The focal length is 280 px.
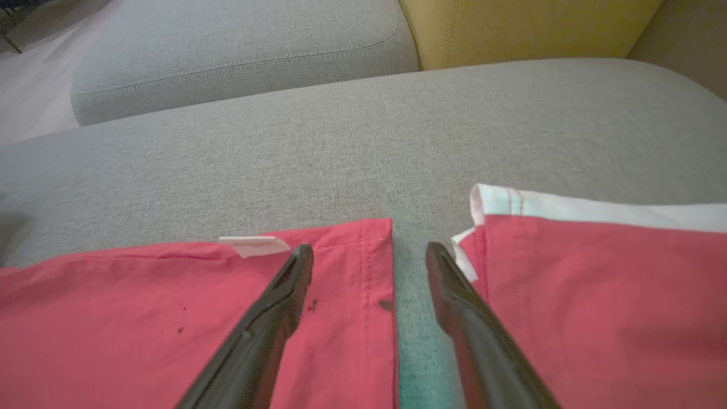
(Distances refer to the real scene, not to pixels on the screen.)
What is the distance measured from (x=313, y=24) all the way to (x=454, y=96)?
28.0cm

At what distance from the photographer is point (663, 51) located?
0.344 metres

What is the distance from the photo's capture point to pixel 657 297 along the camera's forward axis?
0.322ft

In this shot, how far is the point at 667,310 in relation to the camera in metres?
0.096

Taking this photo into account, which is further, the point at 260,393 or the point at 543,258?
the point at 543,258

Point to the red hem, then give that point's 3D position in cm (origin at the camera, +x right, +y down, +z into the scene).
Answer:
[341, 318], at (-1.1, 4.5, 13.8)

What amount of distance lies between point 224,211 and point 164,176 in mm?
68

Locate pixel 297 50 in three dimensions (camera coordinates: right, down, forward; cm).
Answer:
(-9.3, -24.5, 38.3)

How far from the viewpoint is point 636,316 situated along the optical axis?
96 mm

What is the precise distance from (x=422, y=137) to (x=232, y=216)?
145 mm

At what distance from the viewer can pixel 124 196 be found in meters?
0.198

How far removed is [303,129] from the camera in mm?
226

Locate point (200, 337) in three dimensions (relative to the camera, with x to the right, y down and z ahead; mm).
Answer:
(-81, 55, 138)

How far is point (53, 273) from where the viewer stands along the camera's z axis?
0.159 meters

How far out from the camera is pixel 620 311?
0.098 metres

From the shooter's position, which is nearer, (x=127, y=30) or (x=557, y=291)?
(x=557, y=291)

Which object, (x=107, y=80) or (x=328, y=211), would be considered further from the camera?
(x=107, y=80)

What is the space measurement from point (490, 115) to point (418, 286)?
15.7cm
